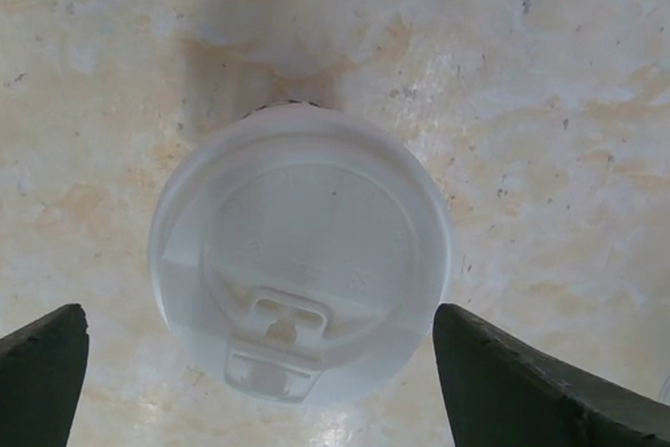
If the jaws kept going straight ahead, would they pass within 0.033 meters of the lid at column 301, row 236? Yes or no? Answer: Yes
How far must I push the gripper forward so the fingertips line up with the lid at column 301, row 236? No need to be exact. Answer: 2 centimeters
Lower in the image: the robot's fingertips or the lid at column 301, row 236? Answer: The robot's fingertips
